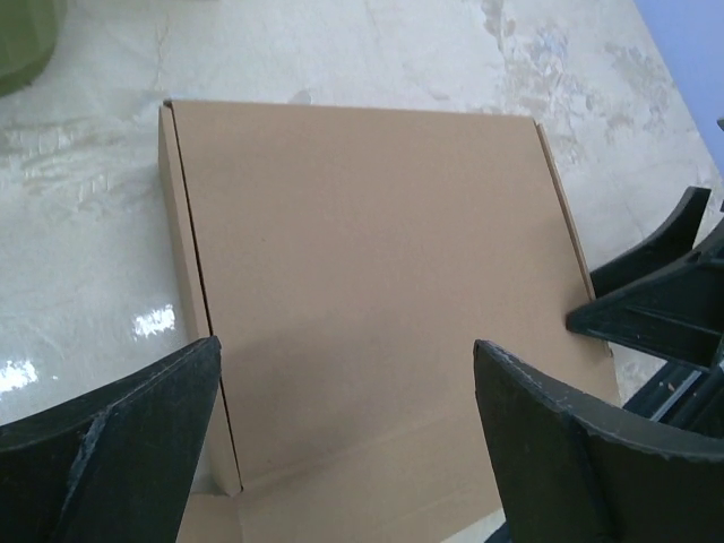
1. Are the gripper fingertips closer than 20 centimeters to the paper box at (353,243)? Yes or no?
Yes.
